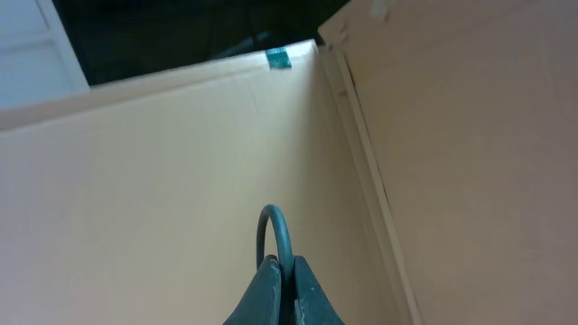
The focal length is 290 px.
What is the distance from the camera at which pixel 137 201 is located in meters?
0.484

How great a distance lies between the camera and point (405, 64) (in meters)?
0.522

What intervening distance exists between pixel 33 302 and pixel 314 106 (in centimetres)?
58.1

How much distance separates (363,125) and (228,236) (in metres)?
0.376

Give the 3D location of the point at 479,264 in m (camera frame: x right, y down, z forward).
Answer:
(0.338, 0.181, 0.508)

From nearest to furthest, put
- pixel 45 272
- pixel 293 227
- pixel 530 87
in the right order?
1. pixel 530 87
2. pixel 45 272
3. pixel 293 227

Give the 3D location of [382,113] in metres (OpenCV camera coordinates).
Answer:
(0.200, -0.100, 0.607)

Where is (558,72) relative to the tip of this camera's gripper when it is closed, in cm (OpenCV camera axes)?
(31.8, -13.9, 24.4)

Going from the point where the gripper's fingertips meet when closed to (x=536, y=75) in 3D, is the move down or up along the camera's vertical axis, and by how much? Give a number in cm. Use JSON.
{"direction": "up", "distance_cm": 14.1}

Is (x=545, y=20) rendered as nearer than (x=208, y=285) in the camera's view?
Yes

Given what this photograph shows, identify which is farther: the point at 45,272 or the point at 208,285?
the point at 208,285

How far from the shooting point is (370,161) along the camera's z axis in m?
0.662

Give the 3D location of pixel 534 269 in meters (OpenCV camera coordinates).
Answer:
(0.365, 0.159, 0.426)

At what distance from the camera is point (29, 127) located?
0.428m

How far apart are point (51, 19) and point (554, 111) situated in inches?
70.54

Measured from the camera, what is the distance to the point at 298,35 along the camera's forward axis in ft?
7.618

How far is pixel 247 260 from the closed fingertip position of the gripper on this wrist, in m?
0.495

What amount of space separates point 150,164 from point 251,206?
0.195 metres

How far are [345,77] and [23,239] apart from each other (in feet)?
2.077

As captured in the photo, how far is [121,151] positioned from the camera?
0.476 metres

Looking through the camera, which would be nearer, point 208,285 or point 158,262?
point 158,262

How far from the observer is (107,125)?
0.469 m

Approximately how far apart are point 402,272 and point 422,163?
0.288 m

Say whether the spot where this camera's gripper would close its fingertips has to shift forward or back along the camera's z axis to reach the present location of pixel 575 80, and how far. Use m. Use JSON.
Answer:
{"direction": "forward", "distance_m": 0.233}

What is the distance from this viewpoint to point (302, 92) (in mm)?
623

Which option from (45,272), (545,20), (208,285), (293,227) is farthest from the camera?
(293,227)

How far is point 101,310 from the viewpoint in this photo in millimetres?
461
